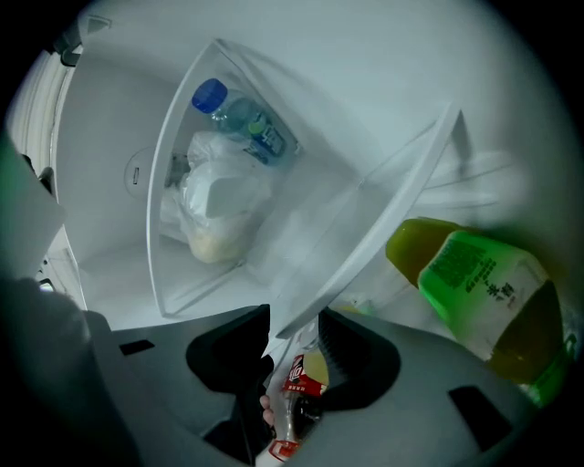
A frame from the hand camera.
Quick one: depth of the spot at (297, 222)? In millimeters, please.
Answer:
353
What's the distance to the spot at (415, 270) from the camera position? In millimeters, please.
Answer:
150
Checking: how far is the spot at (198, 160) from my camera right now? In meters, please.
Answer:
0.152
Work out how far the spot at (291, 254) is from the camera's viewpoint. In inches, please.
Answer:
14.9
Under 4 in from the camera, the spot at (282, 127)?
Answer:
nope
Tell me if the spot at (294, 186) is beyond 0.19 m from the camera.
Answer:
yep
